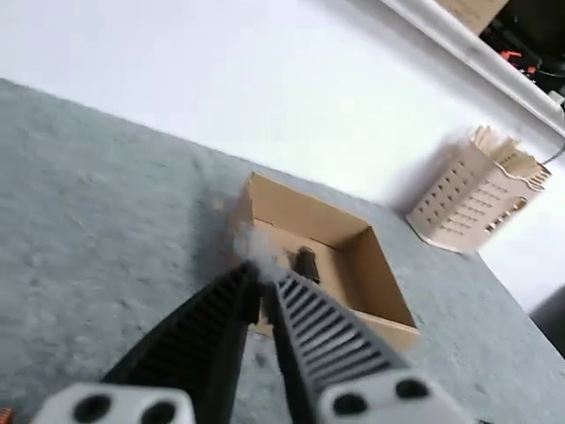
Depth to the surface at (342, 66), please. Report lengths in centimeters.
=> 48.2 centimeters
Depth to the surface at (182, 66), please. Report lengths in centimeters.
=> 42.6 centimeters
Depth to the surface at (470, 277), please. Report lengths in centimeters.
=> 63.0 centimeters
